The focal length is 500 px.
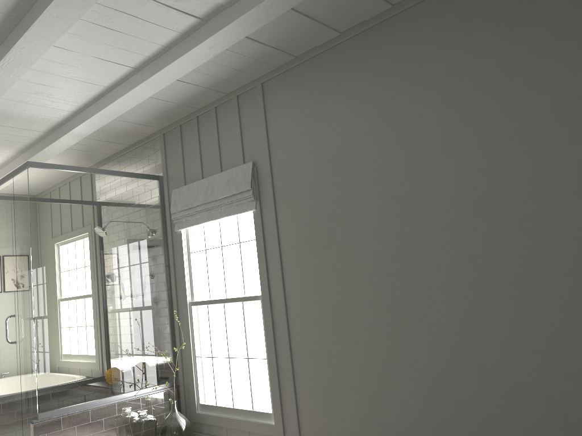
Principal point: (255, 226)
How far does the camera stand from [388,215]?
9.75ft

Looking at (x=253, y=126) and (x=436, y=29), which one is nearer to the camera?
(x=436, y=29)

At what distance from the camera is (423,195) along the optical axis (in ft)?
9.24

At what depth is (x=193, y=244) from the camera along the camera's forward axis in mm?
4370

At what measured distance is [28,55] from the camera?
2.91m

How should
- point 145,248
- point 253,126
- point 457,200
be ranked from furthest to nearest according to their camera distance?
point 145,248, point 253,126, point 457,200

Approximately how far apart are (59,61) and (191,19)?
96 cm

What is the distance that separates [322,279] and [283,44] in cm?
157

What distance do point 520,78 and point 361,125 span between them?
0.93 metres

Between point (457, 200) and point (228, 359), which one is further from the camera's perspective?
point (228, 359)

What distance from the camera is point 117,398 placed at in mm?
4006

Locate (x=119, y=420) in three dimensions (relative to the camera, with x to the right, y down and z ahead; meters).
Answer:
(-1.08, 1.54, 3.96)

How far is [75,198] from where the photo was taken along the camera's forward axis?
4.05 meters

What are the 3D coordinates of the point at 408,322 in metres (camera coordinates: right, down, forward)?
(0.87, 0.55, 2.87)

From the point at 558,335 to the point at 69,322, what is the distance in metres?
3.23

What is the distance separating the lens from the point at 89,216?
4116 millimetres

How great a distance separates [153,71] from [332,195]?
4.72 feet

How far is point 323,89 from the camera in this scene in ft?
11.0

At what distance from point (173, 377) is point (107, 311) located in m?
0.87

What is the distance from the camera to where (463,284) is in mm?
2647

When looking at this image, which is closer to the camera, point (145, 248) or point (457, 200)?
point (457, 200)

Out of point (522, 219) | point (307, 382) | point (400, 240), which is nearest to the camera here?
point (522, 219)

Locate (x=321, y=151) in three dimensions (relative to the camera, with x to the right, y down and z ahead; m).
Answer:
(0.44, -0.49, 3.34)
